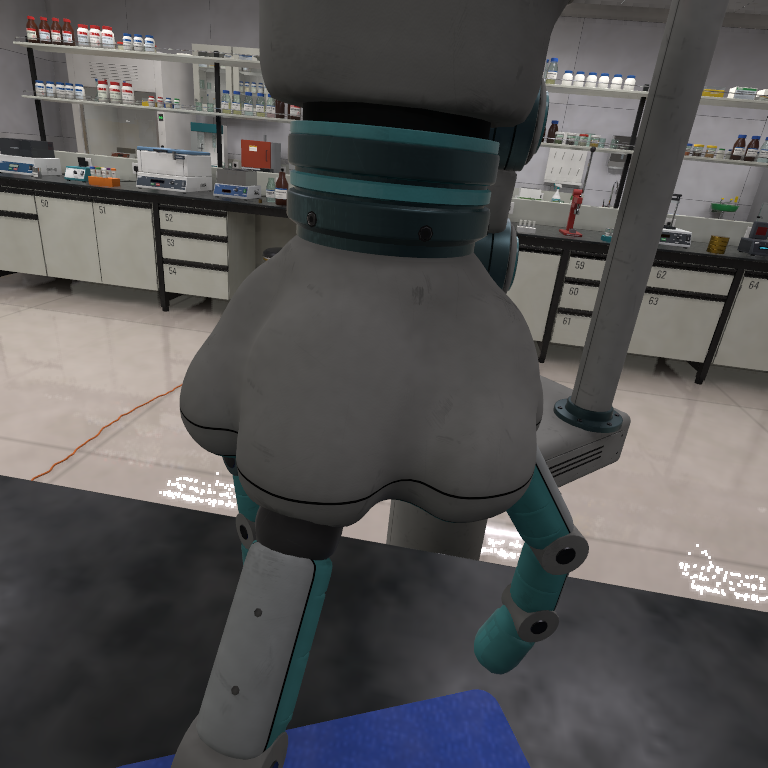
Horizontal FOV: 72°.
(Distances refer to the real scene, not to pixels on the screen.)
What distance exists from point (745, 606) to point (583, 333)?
2.13 meters

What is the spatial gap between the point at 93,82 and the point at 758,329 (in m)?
7.29

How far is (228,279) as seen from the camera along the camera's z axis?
3771mm

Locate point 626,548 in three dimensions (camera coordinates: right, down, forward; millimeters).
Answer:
(871, 591, 1881)

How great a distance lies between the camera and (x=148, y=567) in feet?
1.53

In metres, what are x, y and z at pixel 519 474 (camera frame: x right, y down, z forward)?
(0.036, 0.024, 0.139)

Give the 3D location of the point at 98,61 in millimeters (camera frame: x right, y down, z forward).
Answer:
(-3351, -3785, 6147)

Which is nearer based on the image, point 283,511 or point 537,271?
point 283,511

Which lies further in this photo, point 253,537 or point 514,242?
point 514,242

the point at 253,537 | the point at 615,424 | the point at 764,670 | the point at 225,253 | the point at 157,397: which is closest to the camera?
the point at 253,537

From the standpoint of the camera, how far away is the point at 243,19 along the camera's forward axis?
6.46 m

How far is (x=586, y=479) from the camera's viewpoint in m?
2.29

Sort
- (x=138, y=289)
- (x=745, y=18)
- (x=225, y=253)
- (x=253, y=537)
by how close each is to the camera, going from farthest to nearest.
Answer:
(x=745, y=18) > (x=138, y=289) > (x=225, y=253) > (x=253, y=537)

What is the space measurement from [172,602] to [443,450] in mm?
390

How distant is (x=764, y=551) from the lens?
193.6 centimetres

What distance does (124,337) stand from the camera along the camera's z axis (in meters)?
3.38

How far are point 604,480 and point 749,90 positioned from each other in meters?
2.94

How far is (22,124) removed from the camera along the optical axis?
6.67 m

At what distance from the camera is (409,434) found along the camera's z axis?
0.13 meters

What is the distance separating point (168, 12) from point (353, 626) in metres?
8.26

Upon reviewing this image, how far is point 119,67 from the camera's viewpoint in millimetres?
6134

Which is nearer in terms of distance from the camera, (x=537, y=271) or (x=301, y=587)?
(x=301, y=587)

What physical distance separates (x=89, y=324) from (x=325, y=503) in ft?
13.03
